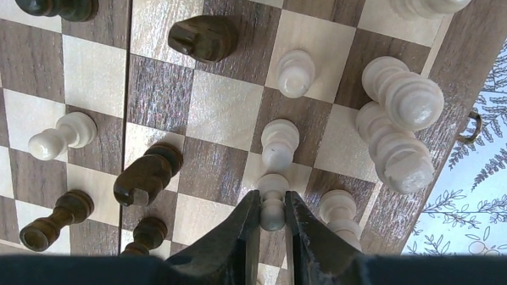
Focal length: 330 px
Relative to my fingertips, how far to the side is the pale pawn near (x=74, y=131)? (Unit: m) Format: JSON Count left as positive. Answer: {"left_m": 0.085}
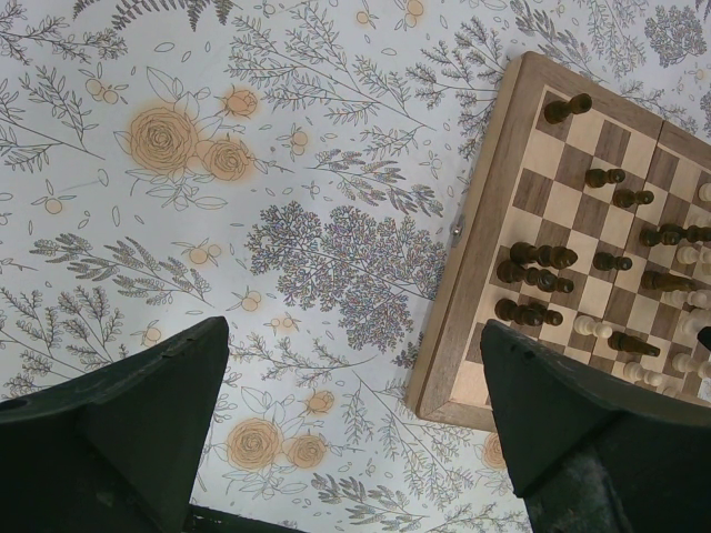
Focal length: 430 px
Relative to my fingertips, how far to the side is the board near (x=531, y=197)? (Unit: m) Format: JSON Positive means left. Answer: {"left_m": -0.135}
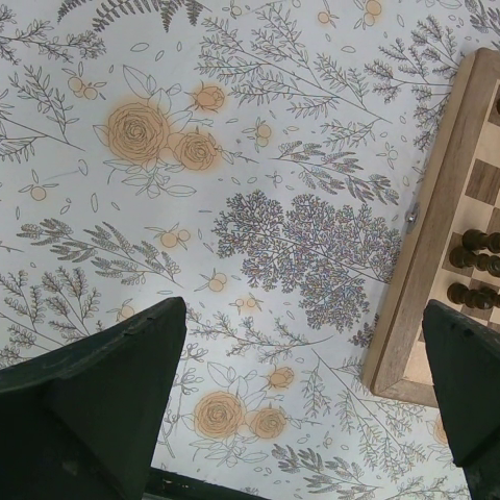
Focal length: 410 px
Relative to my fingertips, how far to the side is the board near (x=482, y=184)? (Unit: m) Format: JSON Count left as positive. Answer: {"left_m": -0.143}
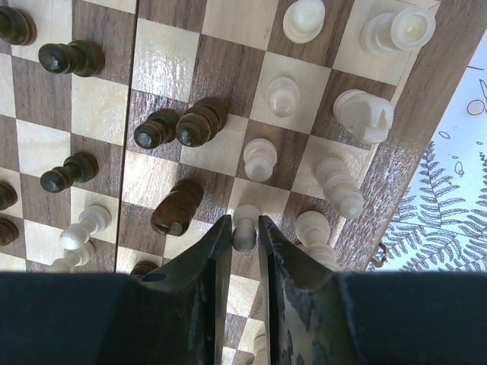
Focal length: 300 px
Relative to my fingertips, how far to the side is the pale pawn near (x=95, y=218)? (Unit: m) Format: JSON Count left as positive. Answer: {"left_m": 0.080}
